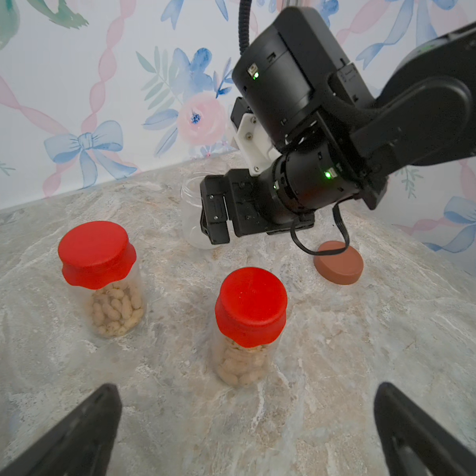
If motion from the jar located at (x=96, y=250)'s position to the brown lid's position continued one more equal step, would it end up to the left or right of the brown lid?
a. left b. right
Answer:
b
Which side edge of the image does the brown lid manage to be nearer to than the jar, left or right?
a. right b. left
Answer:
a
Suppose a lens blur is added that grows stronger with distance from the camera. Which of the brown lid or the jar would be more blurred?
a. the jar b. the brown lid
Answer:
b
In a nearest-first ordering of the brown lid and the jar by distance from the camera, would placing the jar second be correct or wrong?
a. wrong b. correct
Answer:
a
